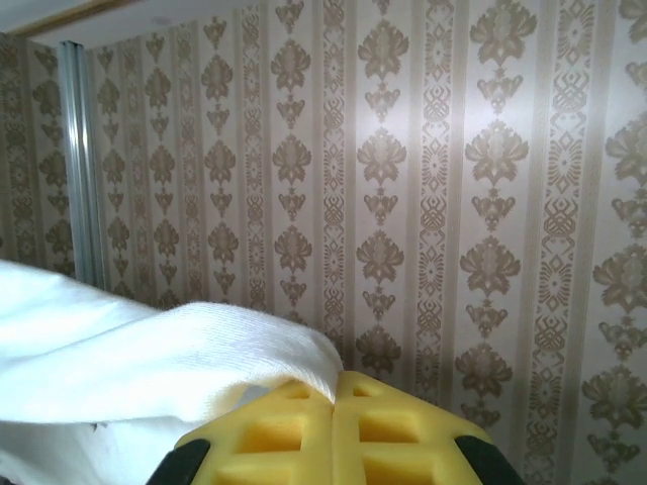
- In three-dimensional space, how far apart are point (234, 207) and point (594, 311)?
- ~51.8cm
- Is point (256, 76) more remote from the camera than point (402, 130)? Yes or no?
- yes
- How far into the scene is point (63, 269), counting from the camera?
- ~80.1cm
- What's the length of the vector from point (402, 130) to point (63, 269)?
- ~73.1cm
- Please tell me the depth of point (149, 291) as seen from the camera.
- ~78.5cm
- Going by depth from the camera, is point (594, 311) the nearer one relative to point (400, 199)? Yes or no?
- yes
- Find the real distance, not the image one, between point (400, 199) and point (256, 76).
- ~29.4cm
